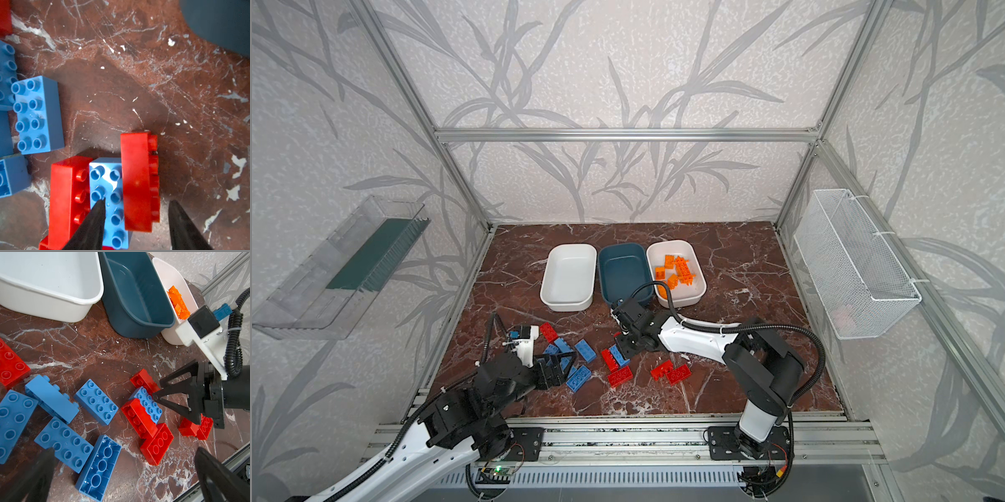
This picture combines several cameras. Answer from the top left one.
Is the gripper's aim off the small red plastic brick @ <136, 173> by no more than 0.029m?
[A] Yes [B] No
A
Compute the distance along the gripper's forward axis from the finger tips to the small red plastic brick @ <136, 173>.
14mm
